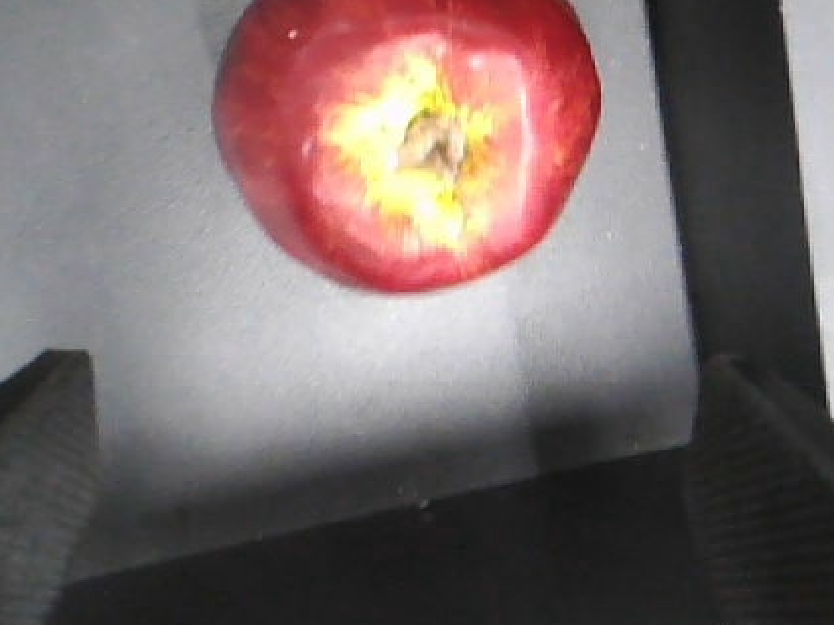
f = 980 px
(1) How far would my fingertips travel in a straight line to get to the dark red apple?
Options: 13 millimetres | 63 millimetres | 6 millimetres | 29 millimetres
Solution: 63 millimetres
